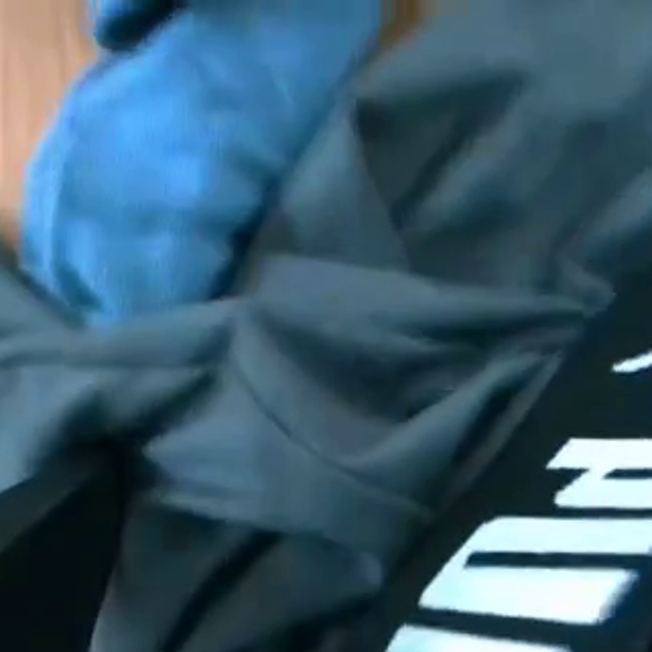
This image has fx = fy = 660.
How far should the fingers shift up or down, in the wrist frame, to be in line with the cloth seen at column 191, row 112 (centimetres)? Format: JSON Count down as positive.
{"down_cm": -5.8}
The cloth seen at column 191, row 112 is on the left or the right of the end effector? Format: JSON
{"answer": "left"}
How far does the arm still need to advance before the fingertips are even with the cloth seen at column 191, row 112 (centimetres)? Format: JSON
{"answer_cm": 1.1}
